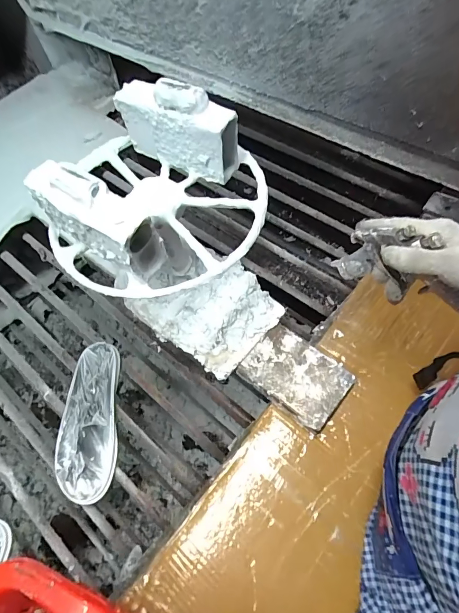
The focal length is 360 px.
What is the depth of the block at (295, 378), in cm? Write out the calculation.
Edges: (256, 344), (338, 406)
True size ≈ 16.5 cm
Size in pixels = sqrt((338 - 256)^2 + (406 - 344)^2) = 103 px
Depth = focal length * true size / size in pixels = 360 * 16.5 / 103 = 57.7 cm
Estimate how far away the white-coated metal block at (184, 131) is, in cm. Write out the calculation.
Edges: (113, 96), (237, 154)
True size ≈ 17.2 cm
Size in pixels = sqrt((237 - 113)^2 + (154 - 96)^2) = 137 px
Depth = focal length * true size / size in pixels = 360 * 17.2 / 137 = 45.2 cm
